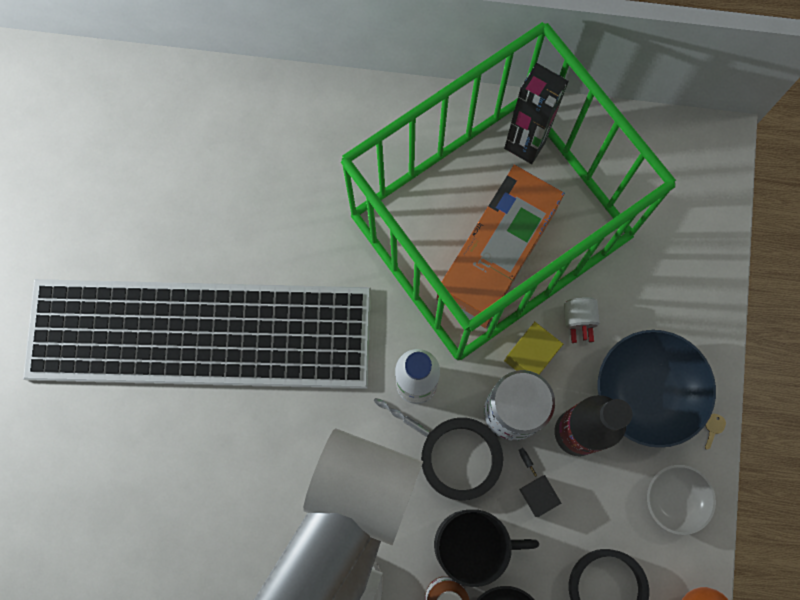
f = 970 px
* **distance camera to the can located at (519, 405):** 43.8 in
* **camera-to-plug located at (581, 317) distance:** 47.5 in
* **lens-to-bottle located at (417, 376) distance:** 42.3 in
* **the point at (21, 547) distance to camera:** 46.8 in
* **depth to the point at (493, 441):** 46.8 in
